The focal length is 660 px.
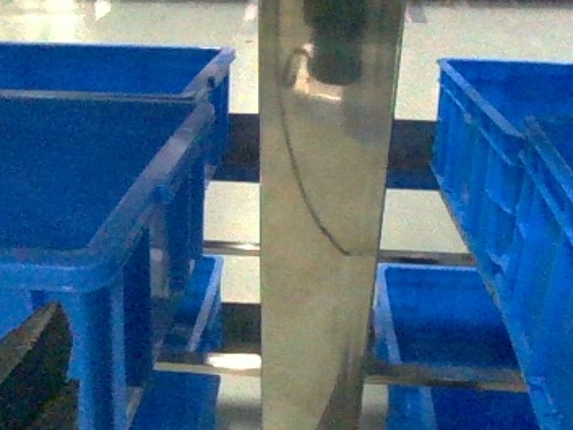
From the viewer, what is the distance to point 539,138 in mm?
524

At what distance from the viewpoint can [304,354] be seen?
0.769 feet

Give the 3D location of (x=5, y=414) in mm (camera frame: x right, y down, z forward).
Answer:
(-34, 24, 82)

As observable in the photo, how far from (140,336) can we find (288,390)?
23.0cm

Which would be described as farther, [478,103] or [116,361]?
[478,103]

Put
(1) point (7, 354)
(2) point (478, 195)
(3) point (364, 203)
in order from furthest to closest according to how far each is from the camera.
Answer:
(2) point (478, 195)
(3) point (364, 203)
(1) point (7, 354)

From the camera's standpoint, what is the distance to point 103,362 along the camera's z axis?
0.39 m

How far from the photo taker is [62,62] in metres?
0.97

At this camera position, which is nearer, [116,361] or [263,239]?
[263,239]

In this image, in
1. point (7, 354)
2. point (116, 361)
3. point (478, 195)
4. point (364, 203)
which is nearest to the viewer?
point (7, 354)

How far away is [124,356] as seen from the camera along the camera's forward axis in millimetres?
418

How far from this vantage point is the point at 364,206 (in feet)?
0.65

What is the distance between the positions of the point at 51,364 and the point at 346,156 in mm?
116

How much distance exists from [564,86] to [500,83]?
3.76 inches

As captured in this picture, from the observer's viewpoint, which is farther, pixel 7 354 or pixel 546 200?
pixel 546 200

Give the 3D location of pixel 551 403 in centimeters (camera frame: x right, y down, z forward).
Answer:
(18.2, 13.0, 46.4)

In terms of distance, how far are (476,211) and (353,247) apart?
1.729 ft

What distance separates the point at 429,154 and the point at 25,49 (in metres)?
0.63

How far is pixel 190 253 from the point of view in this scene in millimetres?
633

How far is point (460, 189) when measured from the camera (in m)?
0.78

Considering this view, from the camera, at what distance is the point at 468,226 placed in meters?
0.72

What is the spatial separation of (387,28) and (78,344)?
0.27m

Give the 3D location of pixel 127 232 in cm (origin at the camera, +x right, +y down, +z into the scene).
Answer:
(-8.7, 1.0, 36.3)
